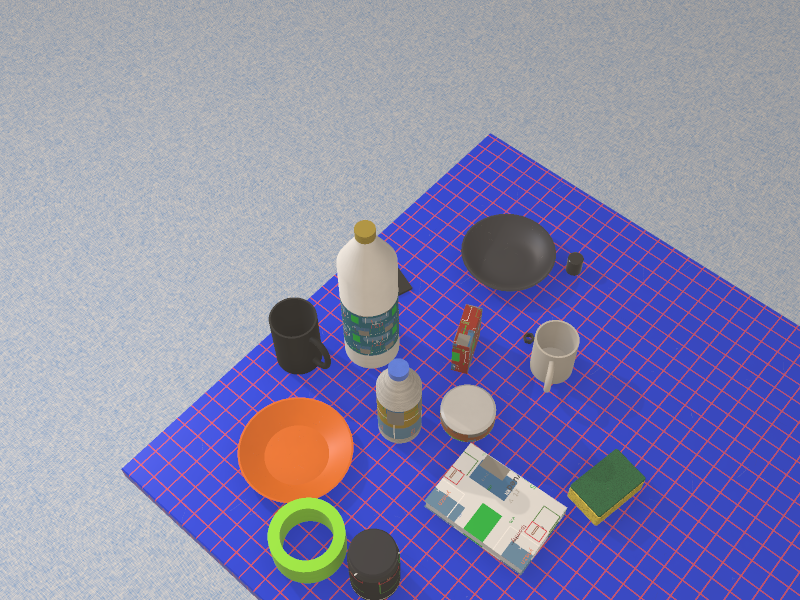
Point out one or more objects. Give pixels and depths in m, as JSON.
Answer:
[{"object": "book", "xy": [495, 508], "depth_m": 1.516}, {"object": "mug", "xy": [554, 344], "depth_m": 1.673}]

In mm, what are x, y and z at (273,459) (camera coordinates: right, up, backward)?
(-191, -241, -1580)

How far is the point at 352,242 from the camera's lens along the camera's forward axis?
1458 millimetres

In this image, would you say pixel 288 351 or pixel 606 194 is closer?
pixel 288 351

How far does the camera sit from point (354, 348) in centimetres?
163.3

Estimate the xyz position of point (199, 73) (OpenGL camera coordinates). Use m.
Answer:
(-0.605, 0.684, -3.160)

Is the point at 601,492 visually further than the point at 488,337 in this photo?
No

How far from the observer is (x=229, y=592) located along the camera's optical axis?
229.2cm

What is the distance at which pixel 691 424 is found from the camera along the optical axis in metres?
1.61

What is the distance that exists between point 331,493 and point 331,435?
9.1cm

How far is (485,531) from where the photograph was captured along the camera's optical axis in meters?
1.50

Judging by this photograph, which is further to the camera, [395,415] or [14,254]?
[14,254]

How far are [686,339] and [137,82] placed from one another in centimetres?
204.4

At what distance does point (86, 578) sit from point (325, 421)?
1.01 metres

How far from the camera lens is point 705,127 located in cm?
302.1

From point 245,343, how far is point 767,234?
4.644 ft

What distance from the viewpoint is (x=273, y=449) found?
1.59 metres

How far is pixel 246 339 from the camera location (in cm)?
264.5
